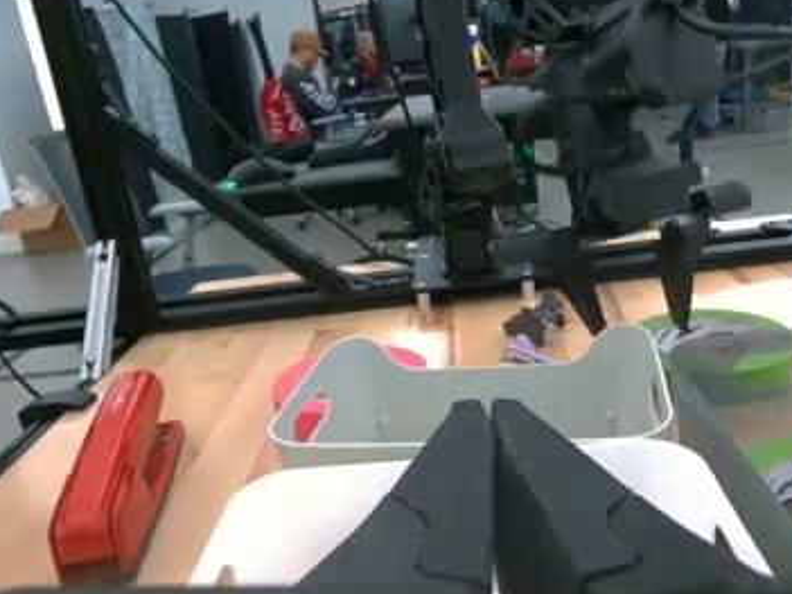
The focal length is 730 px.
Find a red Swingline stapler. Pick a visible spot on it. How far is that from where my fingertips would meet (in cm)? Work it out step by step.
Where the fingertips would meet: at (494, 432), depth ≈ 10.9 cm
Red Swingline stapler: at (113, 495), depth ≈ 40.0 cm
Ahead = object depth - fingertip depth = 40.0 - 10.9 = 29.1 cm
Right of the fingertips ≈ -18.0 cm
Down from the fingertips ≈ 8.5 cm
Straight-line distance = sqrt(ahead^2 + right^2 + down^2) = sqrt(29.1^2 + (-18.0)^2 + 8.5^2) = 35.3 cm
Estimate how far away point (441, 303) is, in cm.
76.3
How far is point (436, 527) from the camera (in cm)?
6.7
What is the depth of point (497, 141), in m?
0.70
